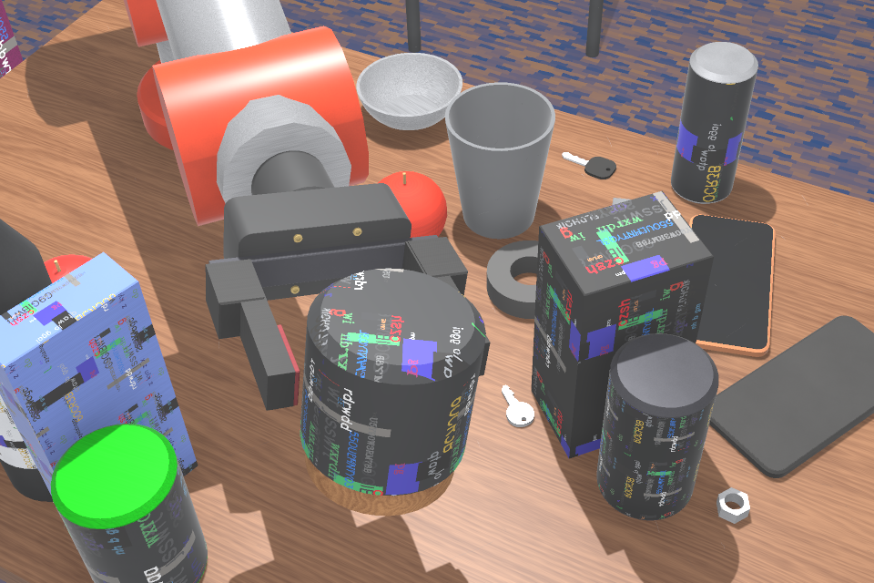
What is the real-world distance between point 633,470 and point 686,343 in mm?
88

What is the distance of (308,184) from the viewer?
64.7 cm

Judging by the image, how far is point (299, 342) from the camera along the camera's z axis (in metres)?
0.874

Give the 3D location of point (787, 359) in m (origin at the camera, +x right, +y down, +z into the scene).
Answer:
(0.260, 0.050, 0.836)

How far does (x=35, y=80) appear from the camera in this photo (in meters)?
1.121

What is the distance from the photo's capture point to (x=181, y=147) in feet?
2.231

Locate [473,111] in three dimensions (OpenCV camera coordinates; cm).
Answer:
(3.0, -14.8, 92.6)

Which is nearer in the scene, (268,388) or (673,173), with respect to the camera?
(268,388)

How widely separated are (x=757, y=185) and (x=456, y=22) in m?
1.609

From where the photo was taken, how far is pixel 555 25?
247.2 centimetres

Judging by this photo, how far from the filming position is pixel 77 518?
2.111ft

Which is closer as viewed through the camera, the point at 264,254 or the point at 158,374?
the point at 264,254

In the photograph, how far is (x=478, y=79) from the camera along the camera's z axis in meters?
2.343

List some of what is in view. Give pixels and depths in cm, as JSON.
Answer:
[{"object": "phone", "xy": [736, 285], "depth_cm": 88.9}, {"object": "box", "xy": [86, 365], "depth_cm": 66.2}]

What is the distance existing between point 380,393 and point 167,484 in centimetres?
22.0

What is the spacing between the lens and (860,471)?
2.548ft

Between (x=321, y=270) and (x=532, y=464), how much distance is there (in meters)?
0.248

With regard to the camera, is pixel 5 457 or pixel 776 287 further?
pixel 776 287
